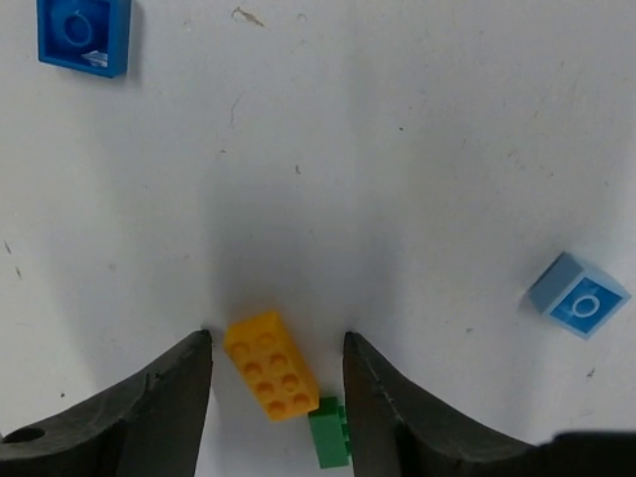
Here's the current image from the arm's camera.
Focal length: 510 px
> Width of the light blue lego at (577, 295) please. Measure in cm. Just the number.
1.9
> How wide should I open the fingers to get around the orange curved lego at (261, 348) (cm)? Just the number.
1.7
